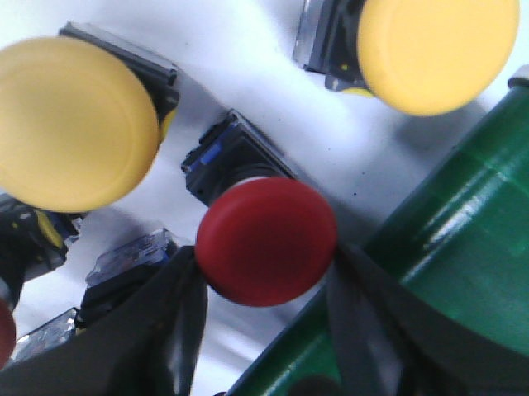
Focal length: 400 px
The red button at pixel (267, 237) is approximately 38 millimetres in width.
